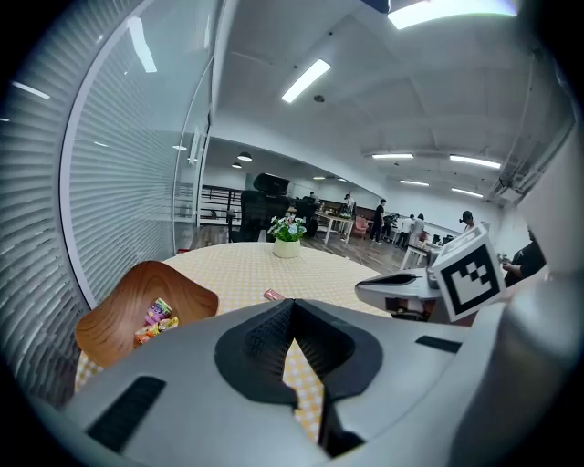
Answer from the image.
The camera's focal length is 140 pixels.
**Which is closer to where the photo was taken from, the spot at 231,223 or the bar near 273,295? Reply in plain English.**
Comparing how far the spot at 231,223 and the bar near 273,295 are from the camera, the nearer is the bar near 273,295.

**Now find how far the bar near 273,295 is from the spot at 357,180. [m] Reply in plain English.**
The Euclidean distance from the spot at 357,180 to the bar near 273,295 measures 5.233 m.

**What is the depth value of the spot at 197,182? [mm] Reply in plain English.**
Along the camera's viewing axis, the spot at 197,182 is 2079 mm out.

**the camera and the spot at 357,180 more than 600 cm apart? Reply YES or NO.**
NO.

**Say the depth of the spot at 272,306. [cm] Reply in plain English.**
The camera is separated from the spot at 272,306 by 9.0 cm.

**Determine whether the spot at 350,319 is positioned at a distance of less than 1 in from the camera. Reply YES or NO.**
NO.

